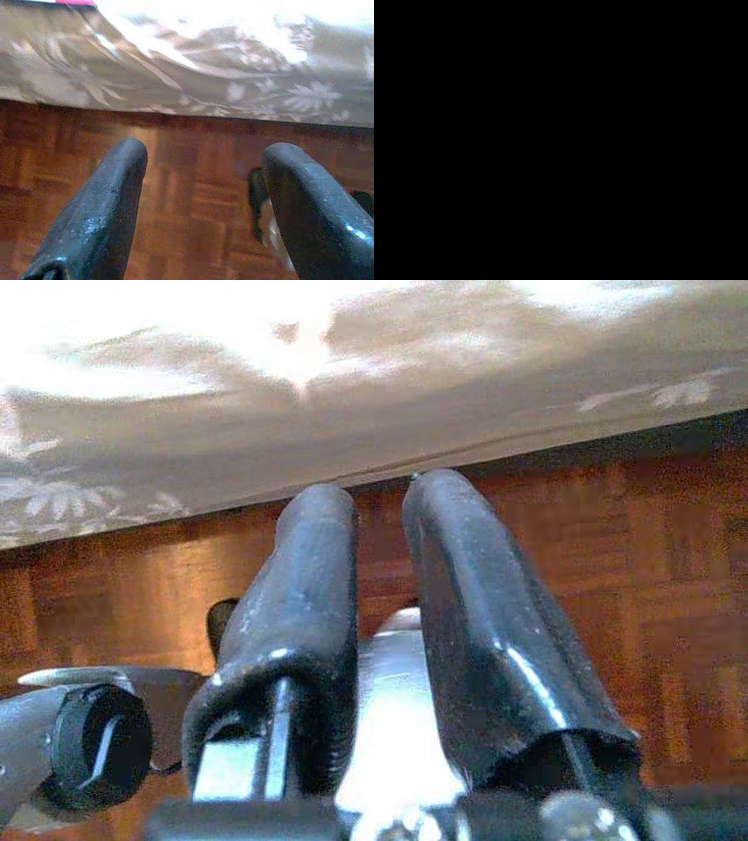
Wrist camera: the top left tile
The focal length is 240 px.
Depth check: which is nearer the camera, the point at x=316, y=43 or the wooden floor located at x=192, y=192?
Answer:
The point at x=316, y=43
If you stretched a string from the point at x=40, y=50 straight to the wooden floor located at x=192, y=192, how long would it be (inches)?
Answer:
20.1 in
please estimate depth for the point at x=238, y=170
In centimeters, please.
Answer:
68.1 cm
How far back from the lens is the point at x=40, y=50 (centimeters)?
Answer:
31.7 cm
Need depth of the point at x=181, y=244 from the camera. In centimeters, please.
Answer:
68.7 cm
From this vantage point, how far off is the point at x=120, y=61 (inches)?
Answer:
12.5 in
